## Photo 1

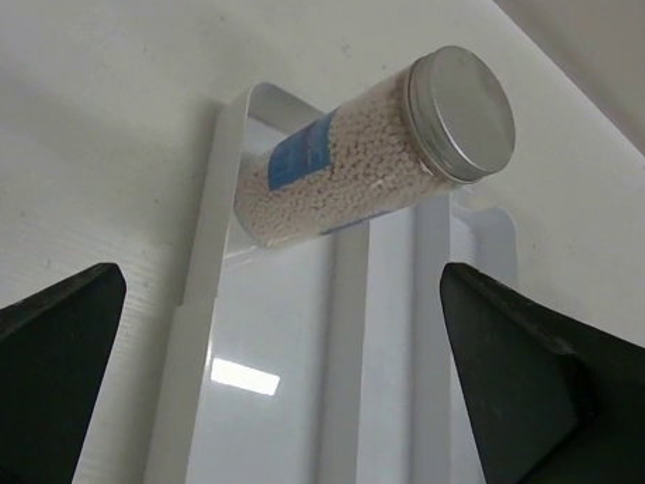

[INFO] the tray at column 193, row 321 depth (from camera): 0.264 m
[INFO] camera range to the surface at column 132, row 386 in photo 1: 0.264 m
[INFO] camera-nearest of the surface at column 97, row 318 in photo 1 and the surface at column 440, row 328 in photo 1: the surface at column 97, row 318 in photo 1
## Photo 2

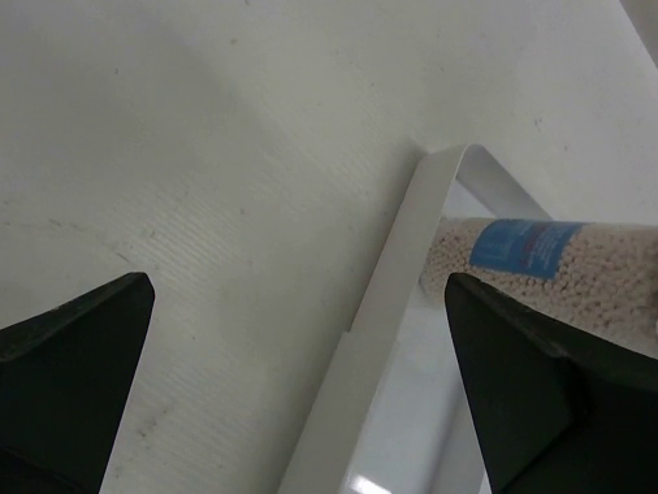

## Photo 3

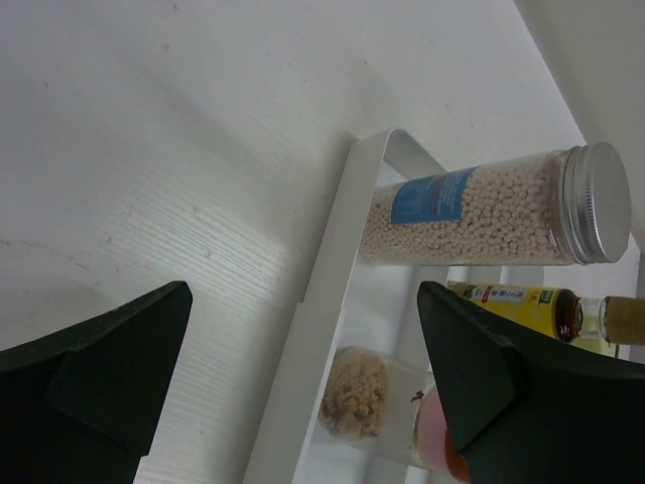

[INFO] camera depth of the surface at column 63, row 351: 0.081 m
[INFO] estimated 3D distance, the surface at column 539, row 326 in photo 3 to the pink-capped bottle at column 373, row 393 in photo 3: 0.125 m
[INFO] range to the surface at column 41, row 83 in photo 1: 0.262 m
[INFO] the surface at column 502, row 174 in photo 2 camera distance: 0.320 m
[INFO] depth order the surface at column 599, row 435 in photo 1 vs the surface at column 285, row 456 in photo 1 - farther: the surface at column 285, row 456 in photo 1
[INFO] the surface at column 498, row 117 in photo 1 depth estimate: 0.237 m
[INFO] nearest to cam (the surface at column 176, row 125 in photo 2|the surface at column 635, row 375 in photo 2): the surface at column 635, row 375 in photo 2
